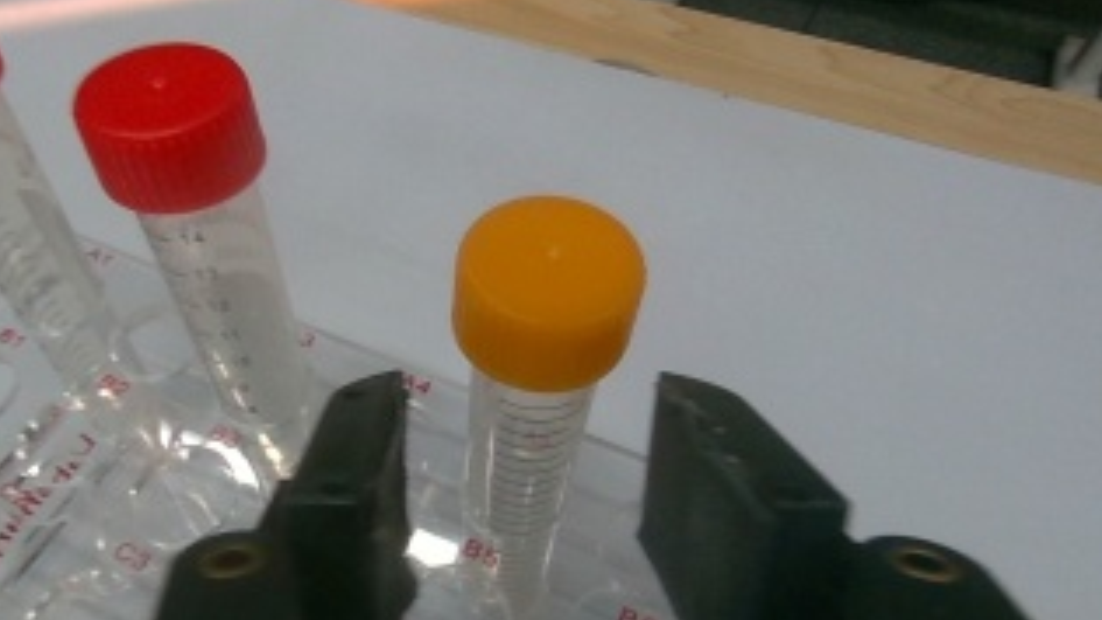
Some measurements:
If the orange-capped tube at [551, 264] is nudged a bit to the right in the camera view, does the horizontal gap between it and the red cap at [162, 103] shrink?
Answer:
No.
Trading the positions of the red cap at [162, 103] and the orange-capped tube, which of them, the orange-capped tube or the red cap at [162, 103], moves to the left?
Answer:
The orange-capped tube.
